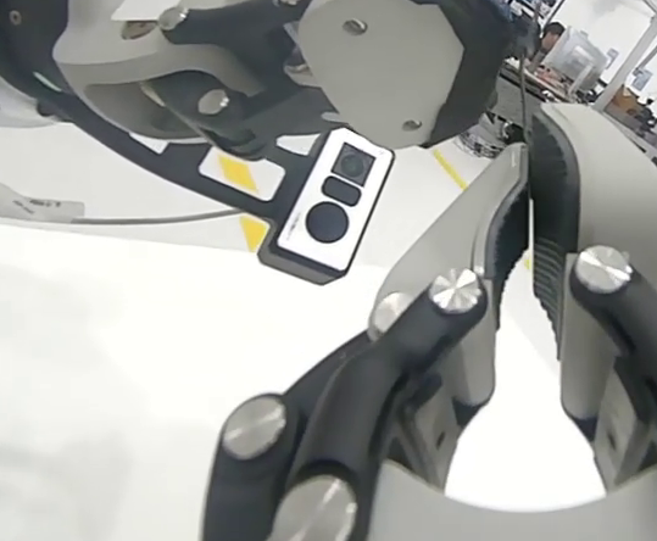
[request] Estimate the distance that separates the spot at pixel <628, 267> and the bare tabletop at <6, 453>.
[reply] 37.9cm
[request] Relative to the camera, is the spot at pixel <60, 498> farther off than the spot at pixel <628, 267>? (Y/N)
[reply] Y
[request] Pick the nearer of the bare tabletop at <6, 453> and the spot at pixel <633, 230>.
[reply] The spot at pixel <633, 230>
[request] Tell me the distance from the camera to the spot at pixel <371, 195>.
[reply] 26.5cm
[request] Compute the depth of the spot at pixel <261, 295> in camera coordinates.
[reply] 57.0cm
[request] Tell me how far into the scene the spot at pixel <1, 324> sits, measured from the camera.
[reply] 44.8cm
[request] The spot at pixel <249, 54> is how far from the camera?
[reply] 15.3cm
